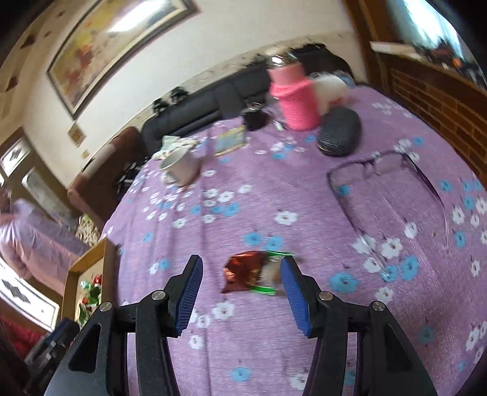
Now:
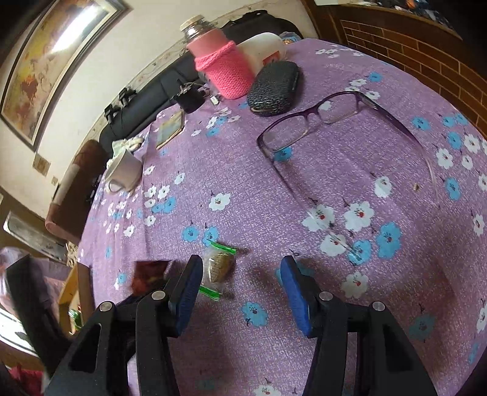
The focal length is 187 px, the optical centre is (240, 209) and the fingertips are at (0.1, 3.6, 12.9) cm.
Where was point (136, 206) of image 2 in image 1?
[191, 202]
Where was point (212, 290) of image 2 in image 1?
[269, 288]
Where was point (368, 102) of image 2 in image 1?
[410, 163]
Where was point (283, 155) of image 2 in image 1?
[342, 191]
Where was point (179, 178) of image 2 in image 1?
[245, 189]
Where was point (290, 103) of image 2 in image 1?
[350, 149]
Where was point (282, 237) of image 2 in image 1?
[337, 253]
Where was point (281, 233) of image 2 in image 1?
[336, 250]
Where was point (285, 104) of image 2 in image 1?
[346, 150]
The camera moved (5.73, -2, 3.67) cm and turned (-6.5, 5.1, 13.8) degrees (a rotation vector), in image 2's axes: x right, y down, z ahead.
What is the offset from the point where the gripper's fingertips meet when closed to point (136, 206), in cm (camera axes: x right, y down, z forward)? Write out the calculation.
Same point in image 1: (191, 202)
Lens distortion: too large to triangulate
Depth: about 29.9 cm
Right of the camera: about -18.7 cm
Down from the camera: about -0.6 cm
From the fingertips = (right, down, depth) - fingertips = (-18.7, -0.6, 29.9) - (0.1, 3.6, 12.9) = (-18.8, -4.2, 17.0) cm
Between the fingers? no
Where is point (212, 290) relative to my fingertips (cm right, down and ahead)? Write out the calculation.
Same point in image 1: (269, 288)
Lens distortion: too large to triangulate
Depth: about 15.9 cm
Right of the camera: about -2.6 cm
Down from the camera: about 7.4 cm
From the fingertips = (right, down, depth) - fingertips = (-2.6, 7.4, 15.9) - (0.1, 3.6, 12.9) = (-2.7, 3.8, 3.0) cm
Between the fingers? no
